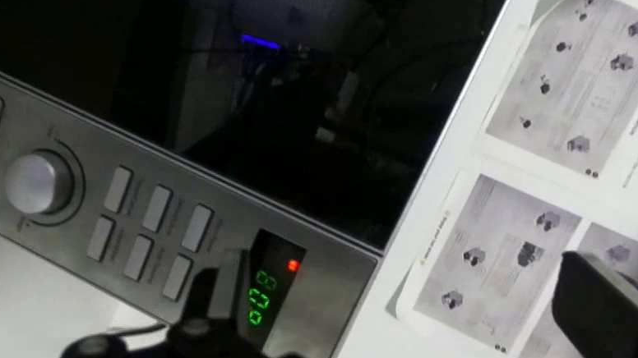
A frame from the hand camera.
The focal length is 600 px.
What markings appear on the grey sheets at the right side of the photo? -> Small dark pictures and faint print
What distance is the button panel near (160, 234) from the camera at? Round it. -> Around 0.28 metres.
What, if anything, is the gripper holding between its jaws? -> Nothing
The green display near (265, 293) or the point at (11, 324), farther from camera? -> The point at (11, 324).
How far apart are the button panel near (160, 234) and the point at (203, 66) in real space, point to point? Round it. -> Around 0.08 metres.
camera to the point at (84, 274) distance pls
Round it. -> Around 0.29 metres.
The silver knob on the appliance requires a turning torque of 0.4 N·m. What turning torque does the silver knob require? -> 0.4 N·m
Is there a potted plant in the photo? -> No, there is no potted plant in view.
